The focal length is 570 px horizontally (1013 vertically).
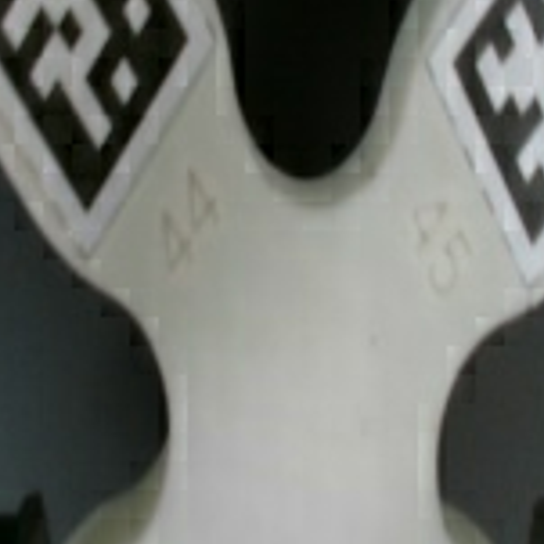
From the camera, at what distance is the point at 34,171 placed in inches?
3.08

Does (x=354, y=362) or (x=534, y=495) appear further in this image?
(x=534, y=495)

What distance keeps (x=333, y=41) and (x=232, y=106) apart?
4.2cm

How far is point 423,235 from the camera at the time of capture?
0.083 m

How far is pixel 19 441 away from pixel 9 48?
6.3cm

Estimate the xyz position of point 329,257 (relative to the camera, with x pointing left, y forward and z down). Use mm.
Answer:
(-8, 83, -1)

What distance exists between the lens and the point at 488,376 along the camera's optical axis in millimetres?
129

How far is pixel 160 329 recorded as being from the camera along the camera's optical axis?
83mm

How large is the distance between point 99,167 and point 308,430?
38 mm

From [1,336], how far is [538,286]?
0.102 metres

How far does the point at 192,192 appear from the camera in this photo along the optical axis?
0.080 metres

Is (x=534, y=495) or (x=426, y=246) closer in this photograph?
(x=426, y=246)

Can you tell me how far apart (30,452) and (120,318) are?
27 millimetres

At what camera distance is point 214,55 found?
0.078 metres

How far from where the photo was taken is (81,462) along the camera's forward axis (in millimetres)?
125

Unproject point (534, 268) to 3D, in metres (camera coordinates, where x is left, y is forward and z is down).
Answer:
(-0.038, 0.085, 0.000)

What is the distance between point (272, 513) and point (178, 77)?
0.040 metres

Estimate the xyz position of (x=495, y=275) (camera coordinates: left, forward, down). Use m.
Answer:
(-0.033, 0.085, 0.000)

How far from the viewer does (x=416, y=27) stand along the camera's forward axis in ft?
0.275

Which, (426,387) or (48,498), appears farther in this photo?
(48,498)

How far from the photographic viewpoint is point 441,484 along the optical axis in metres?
0.132
